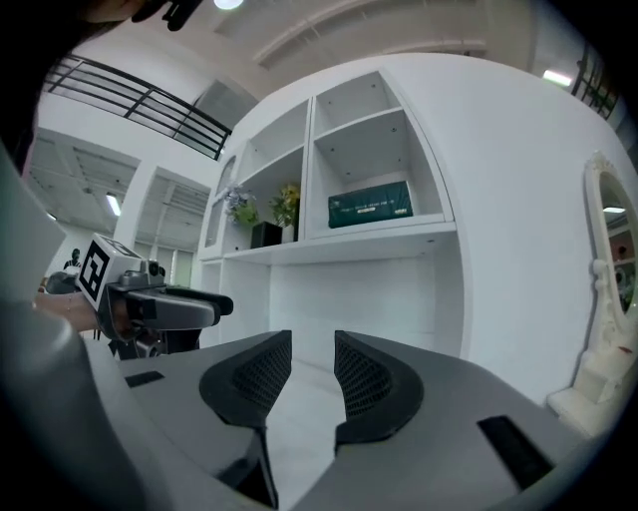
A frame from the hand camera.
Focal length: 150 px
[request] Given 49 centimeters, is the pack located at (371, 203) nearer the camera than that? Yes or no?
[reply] Yes
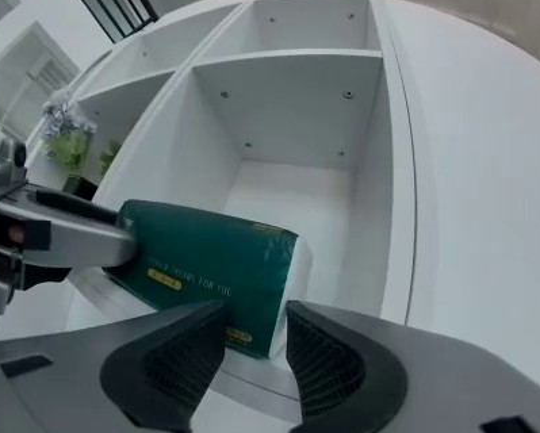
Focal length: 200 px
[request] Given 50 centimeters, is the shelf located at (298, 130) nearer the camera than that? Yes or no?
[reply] Yes
